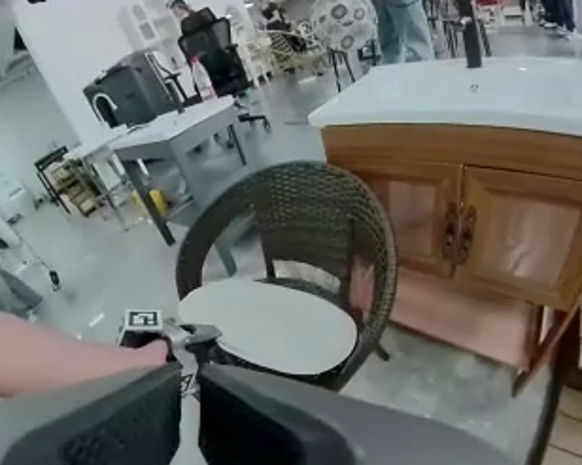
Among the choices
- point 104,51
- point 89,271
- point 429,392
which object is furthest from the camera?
point 104,51

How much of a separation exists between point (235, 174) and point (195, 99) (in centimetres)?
137.1

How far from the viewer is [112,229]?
2299mm

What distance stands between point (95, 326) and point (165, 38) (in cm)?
398.7

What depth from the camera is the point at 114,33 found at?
2771 mm

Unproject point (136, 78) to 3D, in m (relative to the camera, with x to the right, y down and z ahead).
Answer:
(-1.356, -1.477, 2.196)

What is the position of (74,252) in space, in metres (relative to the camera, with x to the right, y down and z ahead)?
(-2.002, 0.200, 2.159)

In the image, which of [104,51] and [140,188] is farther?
[104,51]

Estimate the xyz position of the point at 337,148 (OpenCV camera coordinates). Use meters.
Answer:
(0.107, -0.185, 0.642)

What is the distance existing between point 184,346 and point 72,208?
155.07 inches

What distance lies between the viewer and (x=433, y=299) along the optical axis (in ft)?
3.143

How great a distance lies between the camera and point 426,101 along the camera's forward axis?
539 mm

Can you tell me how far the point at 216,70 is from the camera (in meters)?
2.269

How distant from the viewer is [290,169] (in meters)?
0.692

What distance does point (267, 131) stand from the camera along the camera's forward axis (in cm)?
235.8

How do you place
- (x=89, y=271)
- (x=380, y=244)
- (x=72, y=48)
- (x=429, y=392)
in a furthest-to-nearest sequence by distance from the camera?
(x=72, y=48) > (x=89, y=271) > (x=429, y=392) > (x=380, y=244)

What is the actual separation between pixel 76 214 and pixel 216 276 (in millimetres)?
2819

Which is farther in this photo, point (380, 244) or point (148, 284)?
point (148, 284)

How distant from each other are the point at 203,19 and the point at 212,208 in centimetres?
229.3

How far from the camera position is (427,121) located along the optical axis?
0.504 meters

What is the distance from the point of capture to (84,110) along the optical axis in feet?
8.060

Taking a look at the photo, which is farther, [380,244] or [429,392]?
[429,392]

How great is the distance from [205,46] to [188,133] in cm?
169.1
